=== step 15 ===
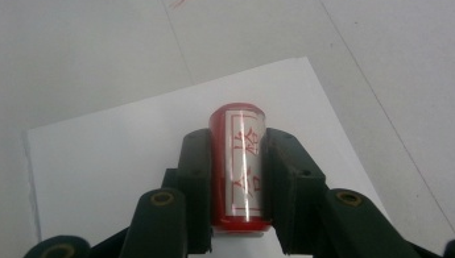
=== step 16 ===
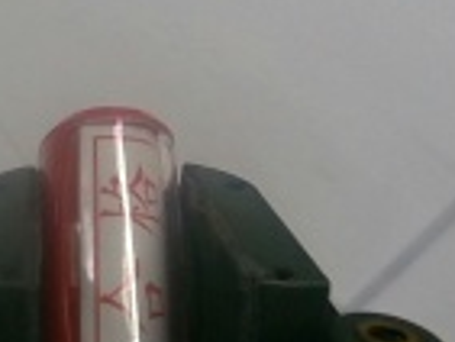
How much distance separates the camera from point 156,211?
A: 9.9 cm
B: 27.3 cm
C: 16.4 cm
A
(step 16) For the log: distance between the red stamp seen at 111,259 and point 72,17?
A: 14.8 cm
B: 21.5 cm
B
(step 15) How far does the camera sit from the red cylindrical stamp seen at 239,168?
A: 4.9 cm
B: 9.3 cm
B
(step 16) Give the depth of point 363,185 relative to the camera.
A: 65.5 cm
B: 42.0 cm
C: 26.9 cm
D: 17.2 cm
C
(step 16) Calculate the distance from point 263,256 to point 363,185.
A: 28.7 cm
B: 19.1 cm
B
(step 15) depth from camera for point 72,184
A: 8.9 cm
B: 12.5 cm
B
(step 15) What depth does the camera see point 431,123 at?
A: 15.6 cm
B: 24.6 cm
A
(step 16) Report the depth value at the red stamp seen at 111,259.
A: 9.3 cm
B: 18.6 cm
A
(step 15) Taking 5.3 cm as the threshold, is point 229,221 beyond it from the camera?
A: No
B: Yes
B
